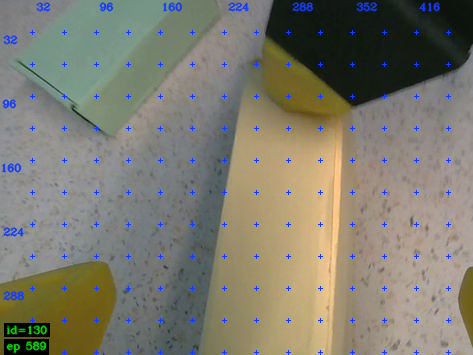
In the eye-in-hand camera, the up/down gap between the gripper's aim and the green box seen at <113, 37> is 2.4 cm up.
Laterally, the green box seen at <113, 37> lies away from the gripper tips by 13.9 cm left.
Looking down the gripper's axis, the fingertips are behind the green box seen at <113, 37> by 22.7 cm.
